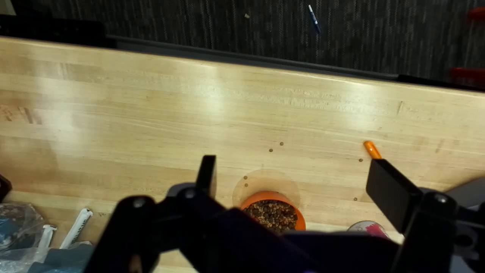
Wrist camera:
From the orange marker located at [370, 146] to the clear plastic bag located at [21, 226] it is 61.8 centimeters.
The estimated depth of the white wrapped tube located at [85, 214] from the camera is 51.6 centimeters.
